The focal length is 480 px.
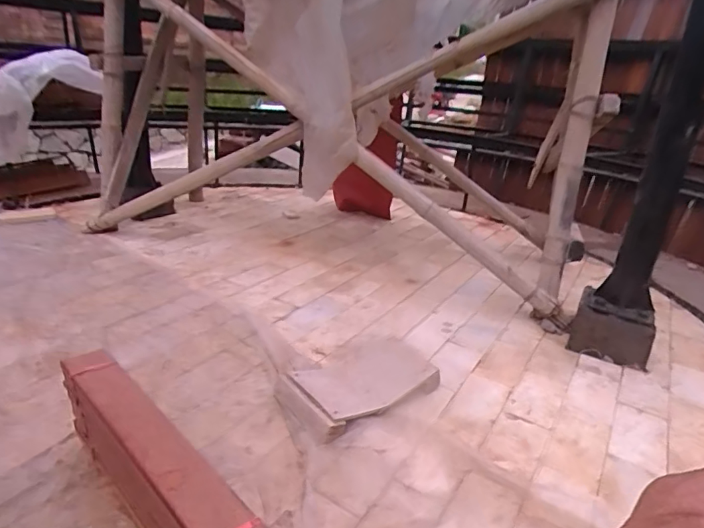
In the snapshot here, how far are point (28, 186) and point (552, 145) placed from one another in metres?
2.266

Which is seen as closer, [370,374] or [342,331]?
[370,374]

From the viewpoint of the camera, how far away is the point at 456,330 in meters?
1.295

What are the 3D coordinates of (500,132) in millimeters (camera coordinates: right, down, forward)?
(744, -658, 2417)

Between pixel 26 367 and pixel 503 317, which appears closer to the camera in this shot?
pixel 26 367

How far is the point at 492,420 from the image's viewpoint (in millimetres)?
973

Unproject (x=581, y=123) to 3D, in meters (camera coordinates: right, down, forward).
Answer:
(0.596, -0.364, 1.252)

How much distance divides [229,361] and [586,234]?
1.766 meters

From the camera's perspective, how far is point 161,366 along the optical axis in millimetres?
1078

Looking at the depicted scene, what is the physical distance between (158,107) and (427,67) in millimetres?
1832

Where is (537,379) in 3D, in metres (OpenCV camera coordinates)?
(0.434, 0.269, 1.127)

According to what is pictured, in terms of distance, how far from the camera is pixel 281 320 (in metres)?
1.287

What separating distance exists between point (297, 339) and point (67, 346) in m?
0.521

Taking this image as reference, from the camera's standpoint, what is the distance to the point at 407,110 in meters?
2.527

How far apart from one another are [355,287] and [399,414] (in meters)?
0.593

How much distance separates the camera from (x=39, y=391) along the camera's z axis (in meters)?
0.969

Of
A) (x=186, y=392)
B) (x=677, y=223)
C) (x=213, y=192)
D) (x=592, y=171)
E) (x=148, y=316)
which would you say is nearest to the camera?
(x=186, y=392)

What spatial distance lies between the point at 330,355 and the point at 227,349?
24.7 centimetres

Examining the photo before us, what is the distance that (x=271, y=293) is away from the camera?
4.715ft

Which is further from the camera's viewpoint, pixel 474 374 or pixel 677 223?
pixel 677 223

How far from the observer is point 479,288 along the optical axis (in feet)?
5.272

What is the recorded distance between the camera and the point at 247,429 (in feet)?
2.956

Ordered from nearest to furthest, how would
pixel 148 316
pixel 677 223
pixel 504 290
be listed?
1. pixel 148 316
2. pixel 504 290
3. pixel 677 223
